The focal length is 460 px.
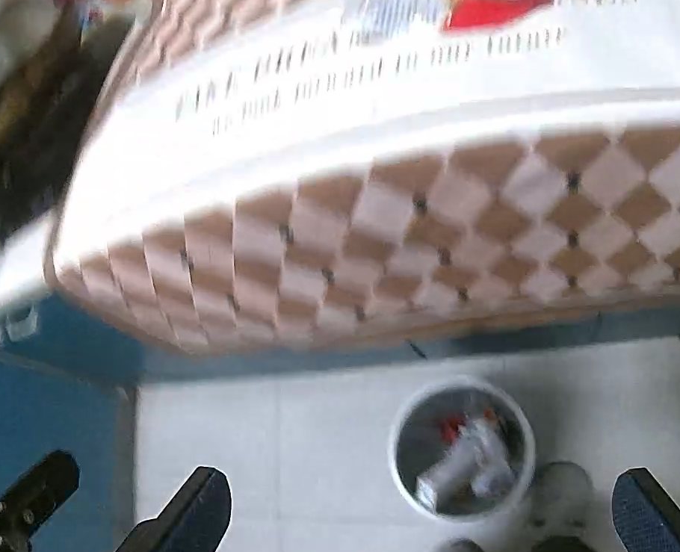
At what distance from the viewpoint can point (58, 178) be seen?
583mm

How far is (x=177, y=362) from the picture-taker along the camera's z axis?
1027 mm

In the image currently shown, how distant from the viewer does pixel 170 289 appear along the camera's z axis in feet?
1.653

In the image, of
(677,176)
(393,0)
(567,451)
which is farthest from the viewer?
(567,451)

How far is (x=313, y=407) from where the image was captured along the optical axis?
1.127 m

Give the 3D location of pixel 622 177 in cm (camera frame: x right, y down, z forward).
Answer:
(20.8, -8.2, 29.6)

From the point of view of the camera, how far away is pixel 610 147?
0.896 ft

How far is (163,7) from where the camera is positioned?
69.0 centimetres

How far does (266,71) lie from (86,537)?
1332mm

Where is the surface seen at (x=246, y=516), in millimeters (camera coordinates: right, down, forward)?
(-275, 628, 1100)

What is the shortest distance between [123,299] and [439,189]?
1.333 ft

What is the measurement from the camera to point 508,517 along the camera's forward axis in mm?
830

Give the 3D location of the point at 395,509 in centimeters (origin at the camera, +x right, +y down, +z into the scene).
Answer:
(11.4, 52.7, 94.3)

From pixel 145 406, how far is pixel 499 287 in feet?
4.297

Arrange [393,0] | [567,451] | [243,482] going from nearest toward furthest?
[393,0] → [567,451] → [243,482]

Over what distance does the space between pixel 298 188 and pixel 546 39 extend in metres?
0.227

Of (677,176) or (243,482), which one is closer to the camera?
(677,176)

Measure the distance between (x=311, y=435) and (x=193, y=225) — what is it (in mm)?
827

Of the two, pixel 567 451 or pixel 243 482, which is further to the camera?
pixel 243 482

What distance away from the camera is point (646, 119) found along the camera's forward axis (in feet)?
0.811

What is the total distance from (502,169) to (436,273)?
160 mm

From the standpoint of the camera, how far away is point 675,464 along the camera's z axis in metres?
0.708

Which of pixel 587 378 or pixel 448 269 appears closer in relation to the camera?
pixel 448 269
